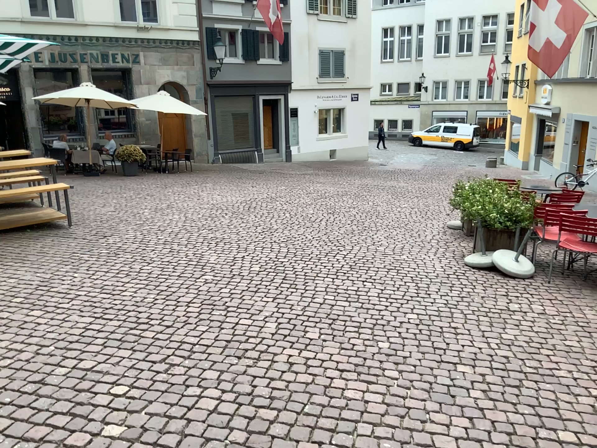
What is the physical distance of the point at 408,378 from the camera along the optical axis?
3.14 m

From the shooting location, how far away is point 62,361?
10.5 feet

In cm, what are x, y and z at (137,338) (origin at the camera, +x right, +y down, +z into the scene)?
(-113, 83, 361)

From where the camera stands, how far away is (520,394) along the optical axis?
2.99 metres

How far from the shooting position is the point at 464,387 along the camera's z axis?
3047 mm

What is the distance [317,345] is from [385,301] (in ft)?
4.17

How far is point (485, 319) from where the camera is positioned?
13.9 ft

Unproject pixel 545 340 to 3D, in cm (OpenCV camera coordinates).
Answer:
(196, 90, 385)

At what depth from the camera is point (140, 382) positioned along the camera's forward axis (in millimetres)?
2955

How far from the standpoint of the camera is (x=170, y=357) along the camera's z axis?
3330mm

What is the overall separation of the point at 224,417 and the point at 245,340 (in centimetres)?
105

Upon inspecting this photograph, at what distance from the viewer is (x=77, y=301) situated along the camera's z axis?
4.40 meters

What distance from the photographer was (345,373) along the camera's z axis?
3191 millimetres

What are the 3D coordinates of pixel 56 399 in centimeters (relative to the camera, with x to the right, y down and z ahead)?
(-131, 97, 274)

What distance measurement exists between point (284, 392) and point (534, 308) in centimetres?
283

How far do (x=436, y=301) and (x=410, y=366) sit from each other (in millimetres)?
1524
